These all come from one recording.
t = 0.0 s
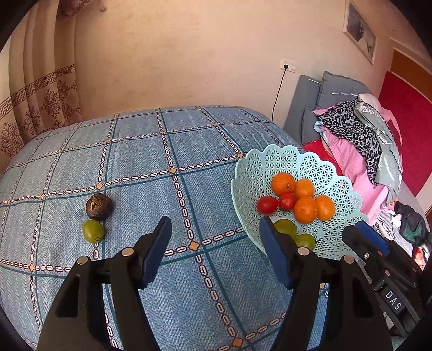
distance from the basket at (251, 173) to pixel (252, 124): 8.6 in
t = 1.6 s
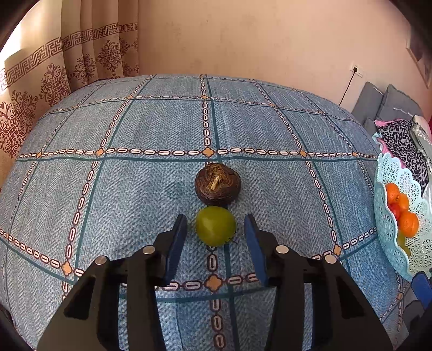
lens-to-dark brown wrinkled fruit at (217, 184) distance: 5.2 in
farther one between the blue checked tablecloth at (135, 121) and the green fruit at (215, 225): the blue checked tablecloth
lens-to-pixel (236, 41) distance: 27.8 in
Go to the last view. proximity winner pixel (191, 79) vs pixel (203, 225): pixel (203, 225)
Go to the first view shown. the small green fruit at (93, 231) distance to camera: 5.8 in
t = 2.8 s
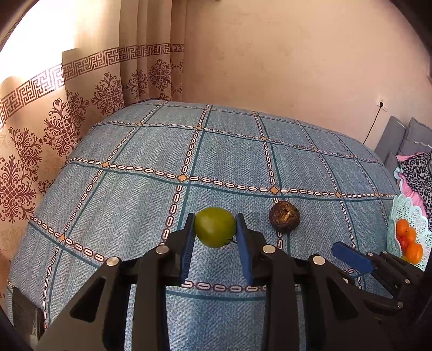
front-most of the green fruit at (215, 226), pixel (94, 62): the green fruit at (215, 226)
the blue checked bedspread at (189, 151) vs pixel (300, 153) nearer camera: the blue checked bedspread at (189, 151)
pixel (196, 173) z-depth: 8.7 in
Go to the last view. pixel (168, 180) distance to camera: 8.3 in
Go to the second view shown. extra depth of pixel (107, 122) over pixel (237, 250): 2.7 in
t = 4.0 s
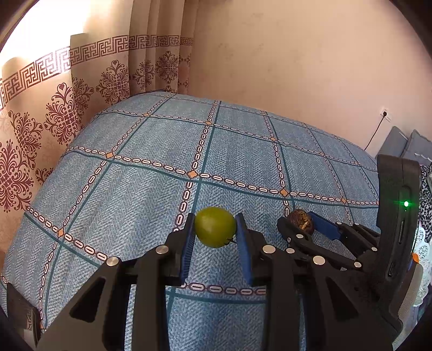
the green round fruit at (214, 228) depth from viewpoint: 4.1 in
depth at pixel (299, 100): 35.1 in
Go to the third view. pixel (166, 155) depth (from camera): 9.6 in
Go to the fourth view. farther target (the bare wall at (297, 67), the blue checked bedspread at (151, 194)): the bare wall
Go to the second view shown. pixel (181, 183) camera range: 6.0 in
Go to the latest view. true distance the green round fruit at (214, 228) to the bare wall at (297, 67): 42.0 in
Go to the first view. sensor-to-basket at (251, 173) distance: 9.5 in
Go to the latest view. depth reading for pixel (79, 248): 4.5 in
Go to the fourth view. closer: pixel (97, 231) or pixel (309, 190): pixel (97, 231)
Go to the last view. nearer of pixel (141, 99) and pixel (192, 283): pixel (192, 283)
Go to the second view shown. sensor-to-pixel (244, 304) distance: 3.7 in
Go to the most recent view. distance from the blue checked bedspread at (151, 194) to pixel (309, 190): 8.6 in
